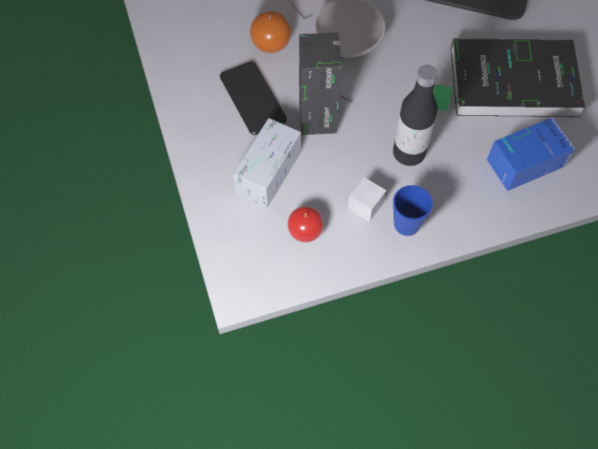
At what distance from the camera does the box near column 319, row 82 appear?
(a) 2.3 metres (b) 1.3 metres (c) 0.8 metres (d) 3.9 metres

b

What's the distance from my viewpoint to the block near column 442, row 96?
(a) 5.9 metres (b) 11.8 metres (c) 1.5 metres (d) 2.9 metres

c

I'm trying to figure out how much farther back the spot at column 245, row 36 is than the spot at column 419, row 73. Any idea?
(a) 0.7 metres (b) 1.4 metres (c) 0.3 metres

c

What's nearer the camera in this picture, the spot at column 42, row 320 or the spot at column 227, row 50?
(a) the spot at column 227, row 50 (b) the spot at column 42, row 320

a

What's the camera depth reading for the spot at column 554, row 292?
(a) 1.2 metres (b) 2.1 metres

b

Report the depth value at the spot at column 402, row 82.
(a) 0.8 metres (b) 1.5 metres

b

